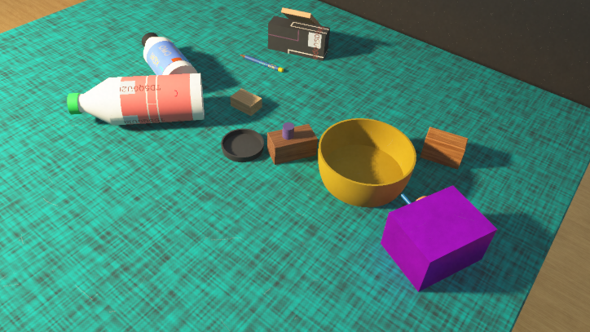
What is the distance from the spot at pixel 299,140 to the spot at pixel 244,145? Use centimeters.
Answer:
8.5
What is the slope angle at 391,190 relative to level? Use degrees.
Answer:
86
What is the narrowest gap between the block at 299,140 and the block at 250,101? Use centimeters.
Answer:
7.8
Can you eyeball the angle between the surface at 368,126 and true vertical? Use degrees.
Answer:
2
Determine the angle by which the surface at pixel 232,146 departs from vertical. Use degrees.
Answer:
90
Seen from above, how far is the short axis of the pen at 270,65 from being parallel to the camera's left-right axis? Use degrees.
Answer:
63
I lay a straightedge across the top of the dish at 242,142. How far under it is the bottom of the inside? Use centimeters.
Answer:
0.8
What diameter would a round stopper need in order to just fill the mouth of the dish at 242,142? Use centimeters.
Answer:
5.6
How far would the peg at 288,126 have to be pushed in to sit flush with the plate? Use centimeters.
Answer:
1.8
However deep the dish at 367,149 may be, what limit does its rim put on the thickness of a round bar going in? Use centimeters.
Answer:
12.1
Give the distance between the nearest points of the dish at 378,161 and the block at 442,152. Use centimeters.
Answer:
3.1
